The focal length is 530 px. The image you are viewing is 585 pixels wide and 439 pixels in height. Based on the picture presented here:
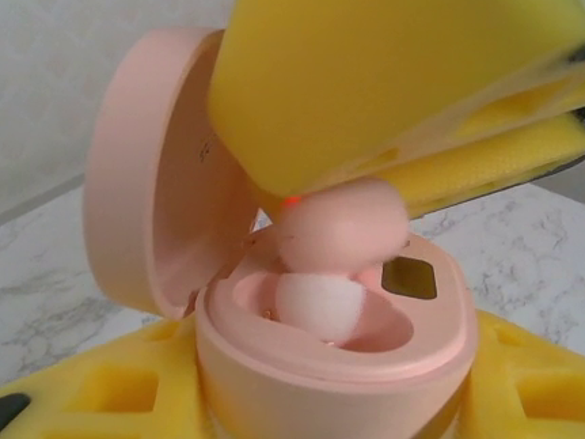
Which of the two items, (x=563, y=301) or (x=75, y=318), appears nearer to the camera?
(x=75, y=318)

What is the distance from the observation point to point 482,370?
0.068 metres

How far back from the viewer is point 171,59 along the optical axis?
61 mm

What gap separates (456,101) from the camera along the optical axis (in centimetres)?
4.4

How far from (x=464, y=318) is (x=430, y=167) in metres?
0.025

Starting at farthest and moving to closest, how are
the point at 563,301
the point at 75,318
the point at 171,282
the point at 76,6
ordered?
the point at 76,6 > the point at 563,301 > the point at 75,318 > the point at 171,282

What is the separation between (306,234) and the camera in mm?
68

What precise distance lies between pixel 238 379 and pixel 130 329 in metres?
0.410

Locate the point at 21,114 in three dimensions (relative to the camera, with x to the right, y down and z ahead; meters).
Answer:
(-0.270, -0.105, 0.542)

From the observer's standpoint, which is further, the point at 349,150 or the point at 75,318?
the point at 75,318

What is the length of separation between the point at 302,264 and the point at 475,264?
50.0cm

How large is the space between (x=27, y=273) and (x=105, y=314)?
90mm

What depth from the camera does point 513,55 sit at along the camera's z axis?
39 millimetres

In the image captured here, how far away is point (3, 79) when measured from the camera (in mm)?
509

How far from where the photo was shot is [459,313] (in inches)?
2.86

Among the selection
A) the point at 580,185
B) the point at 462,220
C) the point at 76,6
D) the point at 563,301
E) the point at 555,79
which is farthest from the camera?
the point at 580,185

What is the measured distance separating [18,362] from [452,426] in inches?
16.68

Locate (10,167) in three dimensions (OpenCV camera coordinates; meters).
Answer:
(-0.288, -0.054, 0.559)

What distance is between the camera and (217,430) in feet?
0.246

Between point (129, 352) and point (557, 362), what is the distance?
2.21 inches

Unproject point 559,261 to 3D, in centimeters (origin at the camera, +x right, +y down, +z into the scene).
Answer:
(28.0, 4.4, 54.1)

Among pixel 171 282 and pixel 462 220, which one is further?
pixel 462 220

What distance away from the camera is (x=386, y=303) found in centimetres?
7.2
